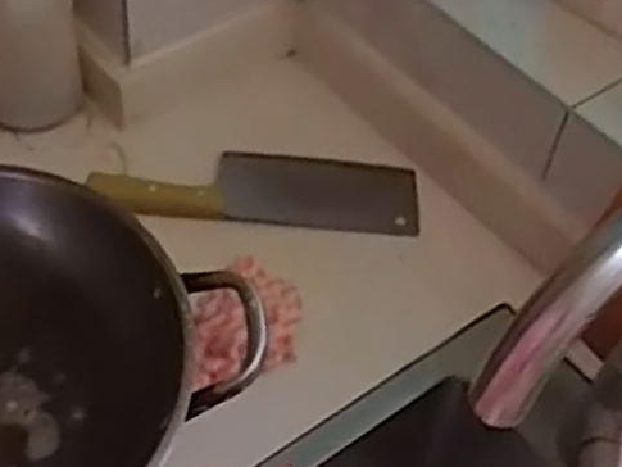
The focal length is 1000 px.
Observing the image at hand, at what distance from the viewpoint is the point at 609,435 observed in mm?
643

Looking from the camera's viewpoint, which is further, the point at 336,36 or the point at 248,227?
the point at 336,36

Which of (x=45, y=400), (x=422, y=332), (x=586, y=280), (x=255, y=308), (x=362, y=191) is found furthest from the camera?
(x=362, y=191)

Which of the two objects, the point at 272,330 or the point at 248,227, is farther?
the point at 248,227

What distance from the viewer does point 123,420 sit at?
0.687 meters

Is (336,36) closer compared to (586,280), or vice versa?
(586,280)

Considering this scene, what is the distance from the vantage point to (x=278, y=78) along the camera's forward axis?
37.38 inches

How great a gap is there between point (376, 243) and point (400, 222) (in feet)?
0.102

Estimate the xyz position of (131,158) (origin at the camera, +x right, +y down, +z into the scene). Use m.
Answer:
(-0.159, -0.067, 0.880)

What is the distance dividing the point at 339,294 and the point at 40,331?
0.234m

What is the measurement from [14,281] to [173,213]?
0.506 ft

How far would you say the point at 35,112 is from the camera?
0.870 m

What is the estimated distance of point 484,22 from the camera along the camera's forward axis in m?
0.947

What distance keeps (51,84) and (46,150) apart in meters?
0.058

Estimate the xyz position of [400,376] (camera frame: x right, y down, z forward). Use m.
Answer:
(0.066, 0.106, 0.744)

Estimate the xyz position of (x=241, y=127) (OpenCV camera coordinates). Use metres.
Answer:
(-0.065, -0.098, 0.933)

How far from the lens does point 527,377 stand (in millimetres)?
384

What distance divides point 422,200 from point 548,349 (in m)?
0.496

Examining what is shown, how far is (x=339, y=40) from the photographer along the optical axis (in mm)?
933

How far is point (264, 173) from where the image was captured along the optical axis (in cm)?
85.7

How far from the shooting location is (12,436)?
68.1cm

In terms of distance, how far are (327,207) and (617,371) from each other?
288 millimetres

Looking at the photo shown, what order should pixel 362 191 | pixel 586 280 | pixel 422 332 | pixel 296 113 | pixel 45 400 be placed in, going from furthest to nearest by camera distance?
1. pixel 296 113
2. pixel 362 191
3. pixel 422 332
4. pixel 45 400
5. pixel 586 280
